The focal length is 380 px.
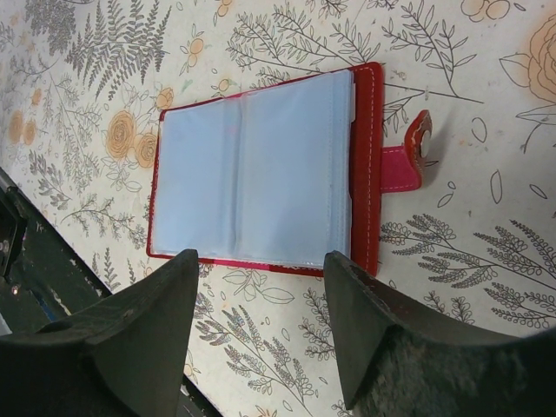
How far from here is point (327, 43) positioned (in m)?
0.20

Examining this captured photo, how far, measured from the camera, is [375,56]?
18.5 cm

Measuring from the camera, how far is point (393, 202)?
0.17 metres

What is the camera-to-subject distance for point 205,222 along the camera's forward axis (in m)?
0.22

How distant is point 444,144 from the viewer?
0.16 metres

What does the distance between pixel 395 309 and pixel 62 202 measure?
1.142 feet

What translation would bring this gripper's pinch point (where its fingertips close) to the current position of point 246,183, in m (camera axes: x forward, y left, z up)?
(0.060, 0.011, 0.034)

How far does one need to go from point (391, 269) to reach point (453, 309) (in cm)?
2.9

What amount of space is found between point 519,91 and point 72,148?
345mm

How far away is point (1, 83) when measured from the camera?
1.501 ft

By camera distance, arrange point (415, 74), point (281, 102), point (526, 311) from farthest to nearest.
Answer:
point (281, 102)
point (415, 74)
point (526, 311)

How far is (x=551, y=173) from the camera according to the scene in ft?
0.47

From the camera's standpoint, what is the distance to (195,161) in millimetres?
231

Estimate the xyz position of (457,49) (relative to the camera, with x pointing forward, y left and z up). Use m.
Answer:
(0.165, -0.077, 0.068)

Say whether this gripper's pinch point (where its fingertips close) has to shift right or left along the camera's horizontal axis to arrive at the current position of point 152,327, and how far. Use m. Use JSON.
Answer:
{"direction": "left", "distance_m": 0.023}

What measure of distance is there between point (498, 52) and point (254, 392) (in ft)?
0.66

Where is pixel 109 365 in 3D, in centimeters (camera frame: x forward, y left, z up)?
(6.4, 3.0, -2.8)

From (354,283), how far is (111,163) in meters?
0.26

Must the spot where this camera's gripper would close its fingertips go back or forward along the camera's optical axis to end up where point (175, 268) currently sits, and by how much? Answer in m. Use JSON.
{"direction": "back", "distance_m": 0.031}

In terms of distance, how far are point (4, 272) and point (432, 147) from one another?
43.2cm

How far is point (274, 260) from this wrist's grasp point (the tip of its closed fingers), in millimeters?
48

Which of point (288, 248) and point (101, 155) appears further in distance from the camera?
point (101, 155)

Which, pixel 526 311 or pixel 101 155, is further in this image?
pixel 101 155

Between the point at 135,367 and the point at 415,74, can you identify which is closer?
the point at 135,367

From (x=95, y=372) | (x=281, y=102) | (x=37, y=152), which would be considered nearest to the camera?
(x=95, y=372)

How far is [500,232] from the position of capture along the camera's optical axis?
150 mm

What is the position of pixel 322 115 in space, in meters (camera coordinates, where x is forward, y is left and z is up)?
(0.184, -0.021, 0.045)
